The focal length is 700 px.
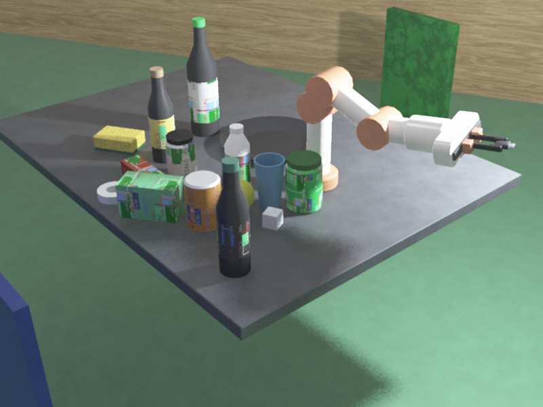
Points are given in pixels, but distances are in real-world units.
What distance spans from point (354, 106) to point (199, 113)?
20.22 inches

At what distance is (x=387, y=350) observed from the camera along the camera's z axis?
2222 mm

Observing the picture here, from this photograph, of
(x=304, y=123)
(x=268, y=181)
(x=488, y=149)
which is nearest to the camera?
(x=488, y=149)

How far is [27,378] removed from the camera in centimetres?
93.8

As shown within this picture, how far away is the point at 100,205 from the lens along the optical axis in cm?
154.0

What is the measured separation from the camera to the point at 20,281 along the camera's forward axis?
2556mm

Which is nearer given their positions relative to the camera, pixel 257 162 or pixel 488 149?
pixel 488 149

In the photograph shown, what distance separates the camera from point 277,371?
84.57 inches

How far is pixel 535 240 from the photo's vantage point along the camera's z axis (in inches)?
108.18

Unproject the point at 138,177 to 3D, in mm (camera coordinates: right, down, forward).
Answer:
(-281, -55, 1484)

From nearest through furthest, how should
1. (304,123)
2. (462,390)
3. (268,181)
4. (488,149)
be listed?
(488,149)
(268,181)
(304,123)
(462,390)

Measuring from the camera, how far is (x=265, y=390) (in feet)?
6.827

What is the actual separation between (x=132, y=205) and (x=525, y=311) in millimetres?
1511

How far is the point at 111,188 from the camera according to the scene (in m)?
1.580

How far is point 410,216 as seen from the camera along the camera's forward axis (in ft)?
4.876

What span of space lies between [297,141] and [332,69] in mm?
352

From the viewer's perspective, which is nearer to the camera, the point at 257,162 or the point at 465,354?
the point at 257,162

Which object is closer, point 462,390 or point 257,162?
point 257,162

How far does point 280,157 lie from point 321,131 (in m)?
0.108

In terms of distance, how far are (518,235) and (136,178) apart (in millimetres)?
1821

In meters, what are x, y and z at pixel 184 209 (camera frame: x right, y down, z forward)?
(-0.186, 0.012, 1.512)

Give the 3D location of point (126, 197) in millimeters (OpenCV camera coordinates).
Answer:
(-303, -13, 1466)

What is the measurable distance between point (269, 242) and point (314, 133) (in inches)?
10.86
